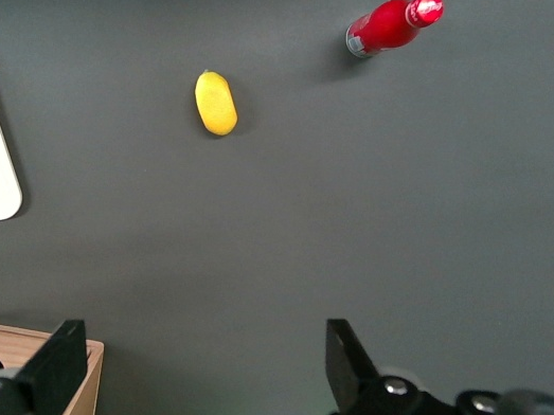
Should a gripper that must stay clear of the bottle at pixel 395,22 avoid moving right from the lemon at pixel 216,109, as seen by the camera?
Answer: Yes.
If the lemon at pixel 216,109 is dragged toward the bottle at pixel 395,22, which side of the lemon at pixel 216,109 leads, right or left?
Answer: Right.
